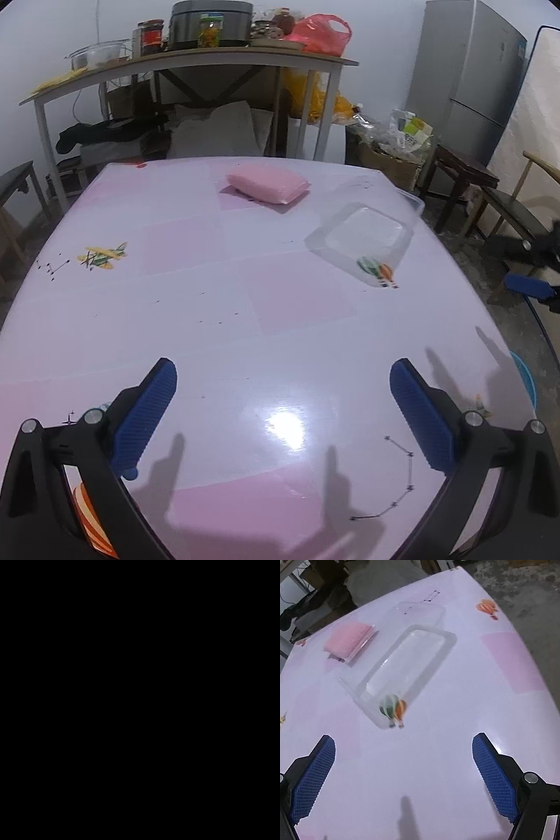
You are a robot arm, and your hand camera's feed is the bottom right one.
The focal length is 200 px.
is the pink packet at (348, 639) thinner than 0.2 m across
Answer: Yes
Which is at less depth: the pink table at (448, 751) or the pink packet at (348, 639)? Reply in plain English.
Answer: The pink table is closer.
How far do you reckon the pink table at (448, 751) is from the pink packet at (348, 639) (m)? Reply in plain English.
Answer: Just about 0.269 m.
